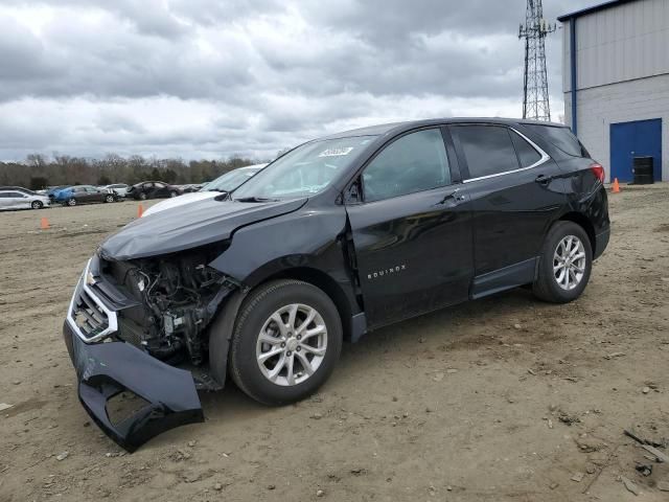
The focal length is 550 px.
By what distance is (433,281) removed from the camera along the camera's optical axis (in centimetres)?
414

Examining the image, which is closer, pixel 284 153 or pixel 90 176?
pixel 284 153

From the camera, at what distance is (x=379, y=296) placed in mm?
3865

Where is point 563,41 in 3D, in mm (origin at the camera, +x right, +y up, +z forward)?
(10084, 9211, 24000)

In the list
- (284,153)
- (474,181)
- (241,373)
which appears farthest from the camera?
(284,153)

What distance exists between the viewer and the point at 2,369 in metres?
4.44

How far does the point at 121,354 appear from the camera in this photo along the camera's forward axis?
3178 millimetres

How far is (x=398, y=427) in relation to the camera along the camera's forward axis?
126 inches

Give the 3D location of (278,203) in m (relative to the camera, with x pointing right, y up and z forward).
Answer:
(-0.38, 0.32, 3.73)

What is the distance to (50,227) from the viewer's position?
59.0ft

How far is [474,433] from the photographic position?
3.09 meters

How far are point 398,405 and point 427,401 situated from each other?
0.19 m

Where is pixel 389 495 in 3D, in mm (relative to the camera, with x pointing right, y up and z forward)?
(261, -1159, 2594)

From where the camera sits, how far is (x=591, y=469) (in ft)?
8.82

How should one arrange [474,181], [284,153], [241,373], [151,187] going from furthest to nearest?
[151,187] → [284,153] → [474,181] → [241,373]

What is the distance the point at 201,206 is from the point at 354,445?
7.42 ft

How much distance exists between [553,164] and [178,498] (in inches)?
166

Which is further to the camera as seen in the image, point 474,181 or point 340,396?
point 474,181

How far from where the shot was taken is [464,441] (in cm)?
301

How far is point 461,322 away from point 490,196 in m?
1.21

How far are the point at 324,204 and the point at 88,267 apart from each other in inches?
71.8

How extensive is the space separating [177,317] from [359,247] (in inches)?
50.4

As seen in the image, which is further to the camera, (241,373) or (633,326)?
(633,326)
